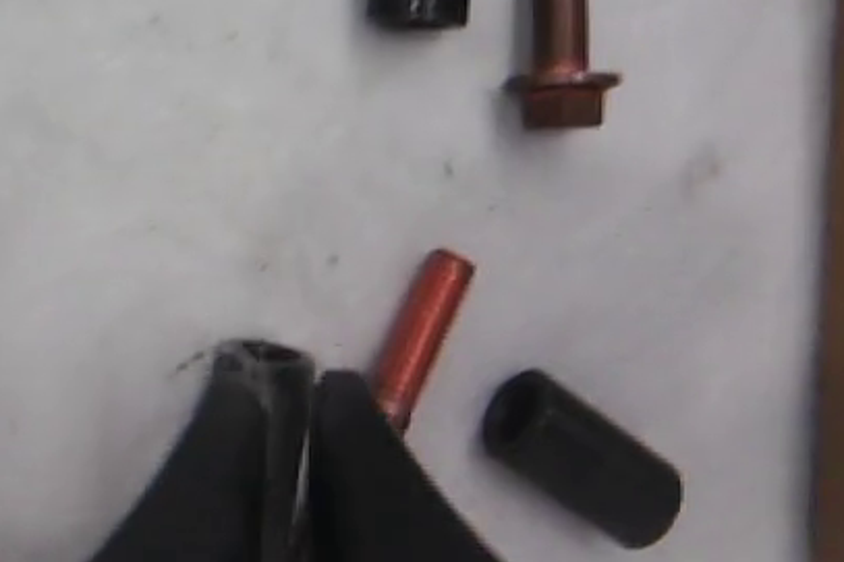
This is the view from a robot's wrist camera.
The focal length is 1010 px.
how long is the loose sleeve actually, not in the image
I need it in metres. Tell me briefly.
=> Lengthwise, the loose sleeve comes in at around 0.040 meters.
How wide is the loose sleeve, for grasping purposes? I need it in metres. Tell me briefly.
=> The estimated width of the loose sleeve is 0.019 meters.
